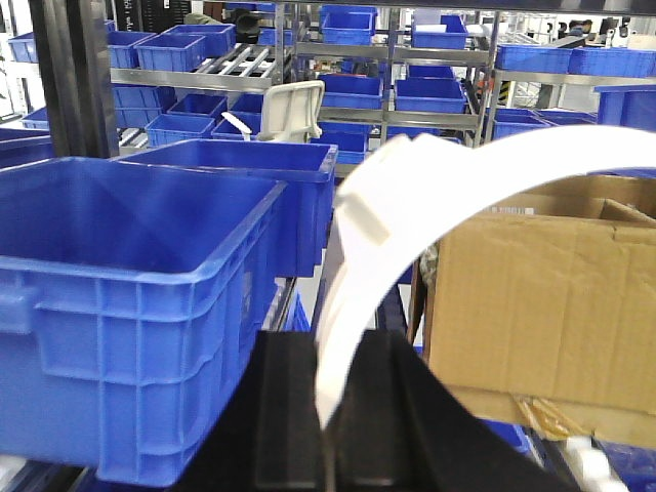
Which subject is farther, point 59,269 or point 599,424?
point 599,424

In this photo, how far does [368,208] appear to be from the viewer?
4.25 inches

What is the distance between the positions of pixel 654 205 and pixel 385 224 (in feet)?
2.419

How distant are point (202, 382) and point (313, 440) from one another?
331mm

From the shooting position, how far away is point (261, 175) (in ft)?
2.316

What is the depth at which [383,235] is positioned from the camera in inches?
3.99

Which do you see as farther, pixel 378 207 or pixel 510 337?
pixel 510 337

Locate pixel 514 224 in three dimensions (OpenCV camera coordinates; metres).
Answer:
(0.152, -0.002, 0.415)

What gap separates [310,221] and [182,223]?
18.8 cm

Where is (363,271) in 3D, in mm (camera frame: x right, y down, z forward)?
(7, 9, 101)

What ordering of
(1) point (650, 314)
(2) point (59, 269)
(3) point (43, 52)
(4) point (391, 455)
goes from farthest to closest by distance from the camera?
(3) point (43, 52) > (1) point (650, 314) > (2) point (59, 269) > (4) point (391, 455)

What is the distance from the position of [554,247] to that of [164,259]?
0.566m

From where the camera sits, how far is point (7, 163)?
2.911 ft

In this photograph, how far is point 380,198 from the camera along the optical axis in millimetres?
107

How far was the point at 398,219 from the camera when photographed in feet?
0.329

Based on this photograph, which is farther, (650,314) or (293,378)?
(650,314)

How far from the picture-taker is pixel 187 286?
0.334 m

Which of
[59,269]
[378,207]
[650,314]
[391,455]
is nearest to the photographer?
[391,455]

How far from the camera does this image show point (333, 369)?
0.317ft

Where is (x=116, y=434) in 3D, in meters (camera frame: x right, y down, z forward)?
(-0.153, 0.149, 0.367)

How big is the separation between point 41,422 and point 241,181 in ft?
1.329

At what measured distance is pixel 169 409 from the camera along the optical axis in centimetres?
36.5

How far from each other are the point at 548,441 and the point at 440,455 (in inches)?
18.33
